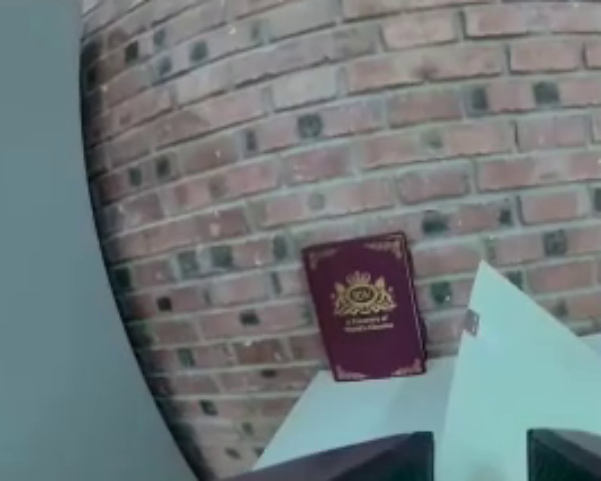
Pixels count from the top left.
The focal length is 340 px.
- Taking point (434, 145) as the reference, how far behind it is point (290, 152) in depth?
- Estimated 92mm.
- Taking point (570, 134) as the reference, how far behind it is point (202, 477) in depth?
- Estimated 428mm.
- Taking point (498, 57) as the reference, how far behind it is point (292, 118) in depth?
- Estimated 142mm.
- How far does point (220, 400) lie from the point of view of this shot?
- I'd say 704mm.
- how far is it point (220, 400) to point (434, 145)
- Close to 632mm.
